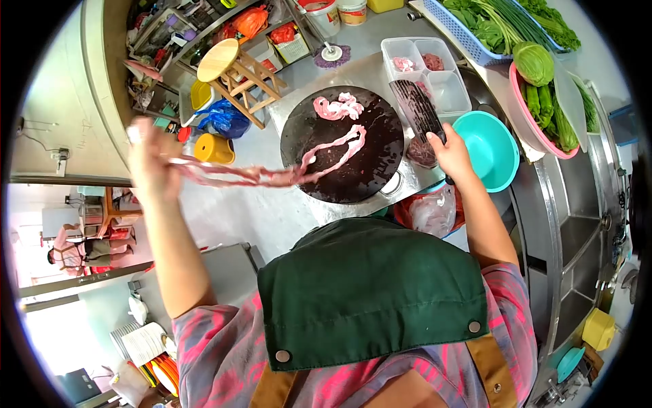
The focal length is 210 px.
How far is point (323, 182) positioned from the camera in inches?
22.27

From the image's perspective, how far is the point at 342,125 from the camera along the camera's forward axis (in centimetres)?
54.4

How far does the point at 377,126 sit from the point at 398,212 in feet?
1.452

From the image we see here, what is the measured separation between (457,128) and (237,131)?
4.741ft

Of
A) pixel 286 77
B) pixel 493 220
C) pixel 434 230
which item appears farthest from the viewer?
pixel 286 77

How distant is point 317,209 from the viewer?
1417 mm

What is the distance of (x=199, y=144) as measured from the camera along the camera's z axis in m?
1.341

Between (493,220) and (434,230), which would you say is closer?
(493,220)

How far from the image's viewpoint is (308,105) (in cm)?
56.5

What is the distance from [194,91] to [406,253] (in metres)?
2.121

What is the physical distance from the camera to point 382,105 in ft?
1.728

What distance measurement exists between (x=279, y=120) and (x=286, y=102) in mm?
66

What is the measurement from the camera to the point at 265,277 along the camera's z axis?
0.718 ft

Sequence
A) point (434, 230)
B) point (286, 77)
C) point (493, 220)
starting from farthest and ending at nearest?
point (286, 77) → point (434, 230) → point (493, 220)

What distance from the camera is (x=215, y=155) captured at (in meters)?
1.345

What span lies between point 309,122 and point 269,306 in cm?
51.8

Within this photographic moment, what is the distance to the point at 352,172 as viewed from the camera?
1.798 ft

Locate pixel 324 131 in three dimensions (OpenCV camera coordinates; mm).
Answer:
(-12, -216, 563)

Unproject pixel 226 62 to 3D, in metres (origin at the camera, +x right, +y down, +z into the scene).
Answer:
(-0.501, -0.706, 0.747)

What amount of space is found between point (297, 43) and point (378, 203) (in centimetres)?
131.2

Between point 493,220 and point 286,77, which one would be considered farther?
point 286,77

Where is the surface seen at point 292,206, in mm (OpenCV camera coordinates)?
(-246, -11, 1437)
